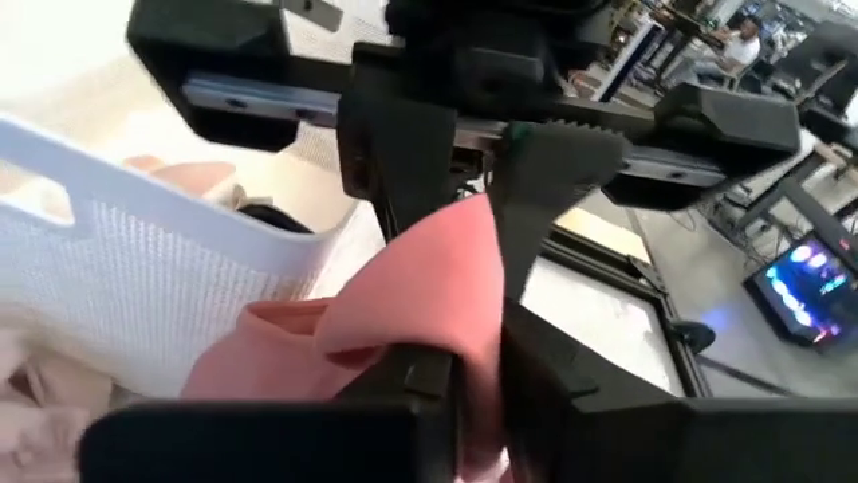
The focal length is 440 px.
how much do we shift the wrist sideways to center the fingers on the pale pink garment @ 421,297
Measure in centimetres.
=> Left by 1.2 centimetres.
on the wrist cam picture how far up or down is the pale pink garment @ 421,297 from where the fingers aim
Measure in centimetres.
=> Up by 1.7 centimetres.
